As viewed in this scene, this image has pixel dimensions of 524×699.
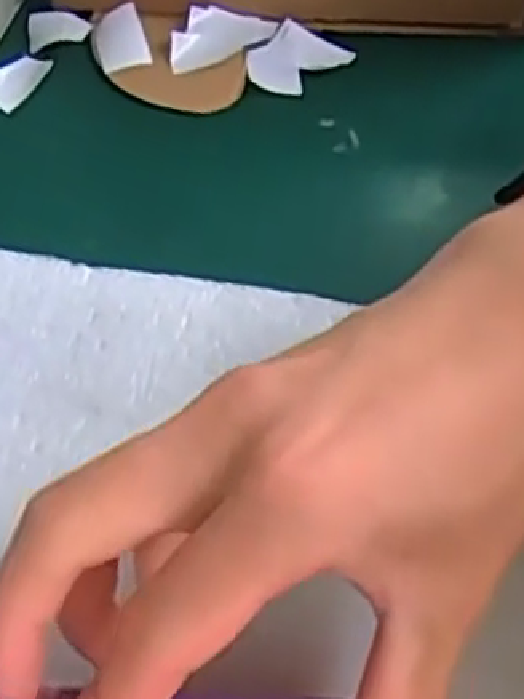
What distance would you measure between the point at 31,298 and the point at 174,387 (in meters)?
0.059

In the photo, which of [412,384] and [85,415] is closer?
[412,384]

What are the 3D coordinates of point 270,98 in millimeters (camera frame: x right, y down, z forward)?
(3, -99, 413)

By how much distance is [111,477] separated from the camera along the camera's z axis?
0.715ft

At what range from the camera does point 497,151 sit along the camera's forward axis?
40.6 centimetres

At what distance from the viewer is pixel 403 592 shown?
0.225 metres

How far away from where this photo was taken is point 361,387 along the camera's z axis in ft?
0.720

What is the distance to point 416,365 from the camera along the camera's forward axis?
22.6 centimetres

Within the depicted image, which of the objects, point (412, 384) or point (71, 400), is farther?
point (71, 400)

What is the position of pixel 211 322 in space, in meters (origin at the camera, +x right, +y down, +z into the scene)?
(-0.016, -0.009, 0.331)

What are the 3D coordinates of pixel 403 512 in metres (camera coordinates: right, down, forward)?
(0.027, 0.031, 0.213)

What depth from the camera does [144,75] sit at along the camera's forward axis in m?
0.413

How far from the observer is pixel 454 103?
0.417 meters

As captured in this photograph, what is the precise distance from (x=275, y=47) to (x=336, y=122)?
5.0cm

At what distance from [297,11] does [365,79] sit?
0.137 feet

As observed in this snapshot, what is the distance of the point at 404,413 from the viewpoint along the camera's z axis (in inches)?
8.56

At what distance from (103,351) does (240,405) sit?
11.7 centimetres

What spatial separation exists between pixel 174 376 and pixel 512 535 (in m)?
0.123

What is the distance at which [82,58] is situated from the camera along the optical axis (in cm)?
41.9

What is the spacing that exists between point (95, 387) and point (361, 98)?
16.9 cm
